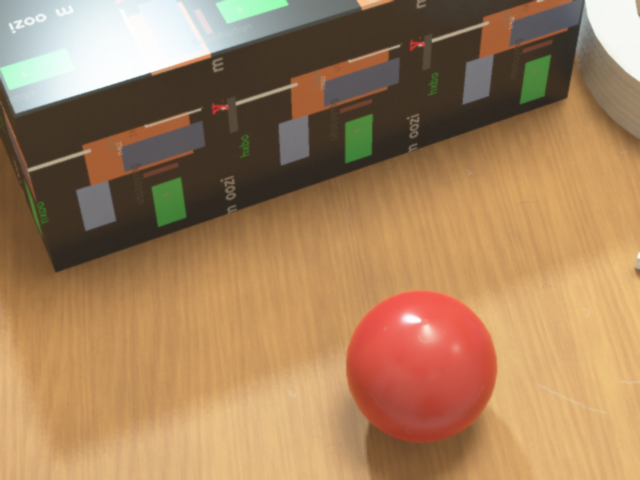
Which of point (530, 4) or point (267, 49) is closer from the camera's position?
point (267, 49)

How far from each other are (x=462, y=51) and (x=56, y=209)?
0.452 ft

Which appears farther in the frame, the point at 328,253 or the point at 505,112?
the point at 505,112

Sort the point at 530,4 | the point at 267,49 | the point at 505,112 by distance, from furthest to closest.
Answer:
1. the point at 505,112
2. the point at 530,4
3. the point at 267,49

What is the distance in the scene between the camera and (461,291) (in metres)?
0.434

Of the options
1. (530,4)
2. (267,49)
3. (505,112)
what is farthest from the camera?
(505,112)

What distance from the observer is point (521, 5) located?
0.438 m

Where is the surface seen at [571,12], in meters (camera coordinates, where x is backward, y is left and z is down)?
(-0.451, -0.082, -0.074)

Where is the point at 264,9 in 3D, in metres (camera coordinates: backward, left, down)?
(-0.410, 0.016, -0.068)

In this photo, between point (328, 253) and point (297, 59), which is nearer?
point (297, 59)

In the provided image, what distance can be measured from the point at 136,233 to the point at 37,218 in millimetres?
31

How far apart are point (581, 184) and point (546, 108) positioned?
36 millimetres

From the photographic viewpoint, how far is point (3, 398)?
16.18 inches

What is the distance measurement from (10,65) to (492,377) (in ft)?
0.535

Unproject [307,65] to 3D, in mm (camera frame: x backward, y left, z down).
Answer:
(-418, 4, -53)

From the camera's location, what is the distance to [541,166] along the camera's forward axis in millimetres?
466

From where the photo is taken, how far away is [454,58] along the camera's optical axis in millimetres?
444

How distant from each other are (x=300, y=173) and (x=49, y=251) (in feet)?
0.279

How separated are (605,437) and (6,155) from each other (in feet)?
0.724

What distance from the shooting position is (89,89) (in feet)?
1.278

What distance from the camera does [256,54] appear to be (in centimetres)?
40.5

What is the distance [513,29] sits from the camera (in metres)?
0.445

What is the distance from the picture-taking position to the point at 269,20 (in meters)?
0.406
